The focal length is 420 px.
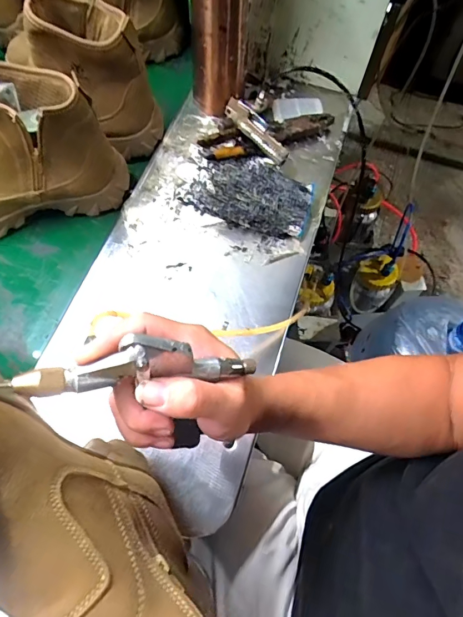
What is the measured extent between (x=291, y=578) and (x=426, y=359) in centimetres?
25.9

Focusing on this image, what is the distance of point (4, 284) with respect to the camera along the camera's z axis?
0.49 meters

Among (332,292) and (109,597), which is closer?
(109,597)

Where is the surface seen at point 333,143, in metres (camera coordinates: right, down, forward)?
(0.143, -0.232, 0.588)

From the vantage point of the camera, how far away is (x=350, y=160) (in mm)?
1694

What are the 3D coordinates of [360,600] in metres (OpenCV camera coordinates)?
(0.085, 0.194, 0.276)

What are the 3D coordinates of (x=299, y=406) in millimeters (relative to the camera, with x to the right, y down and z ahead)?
(51, 73, 311)

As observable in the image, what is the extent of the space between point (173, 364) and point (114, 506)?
0.343ft

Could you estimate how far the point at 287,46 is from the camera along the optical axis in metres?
0.61

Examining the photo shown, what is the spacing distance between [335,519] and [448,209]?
136.6 centimetres

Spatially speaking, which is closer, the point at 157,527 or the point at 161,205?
the point at 157,527

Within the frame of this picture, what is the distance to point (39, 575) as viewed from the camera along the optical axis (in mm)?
212

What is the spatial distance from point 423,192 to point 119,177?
3.958 ft

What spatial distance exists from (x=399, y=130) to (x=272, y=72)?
1116 mm

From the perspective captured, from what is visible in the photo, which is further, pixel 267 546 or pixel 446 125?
pixel 446 125

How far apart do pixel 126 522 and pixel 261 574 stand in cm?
22.5

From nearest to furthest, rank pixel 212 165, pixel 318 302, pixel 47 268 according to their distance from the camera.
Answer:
1. pixel 47 268
2. pixel 212 165
3. pixel 318 302

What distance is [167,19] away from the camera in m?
0.65

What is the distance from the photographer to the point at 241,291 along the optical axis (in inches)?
18.96

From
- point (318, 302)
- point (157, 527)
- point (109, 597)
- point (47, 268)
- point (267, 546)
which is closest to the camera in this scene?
point (109, 597)

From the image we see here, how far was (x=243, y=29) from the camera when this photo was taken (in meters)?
0.53

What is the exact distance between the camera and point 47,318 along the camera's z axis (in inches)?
18.67

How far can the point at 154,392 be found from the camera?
22.7cm
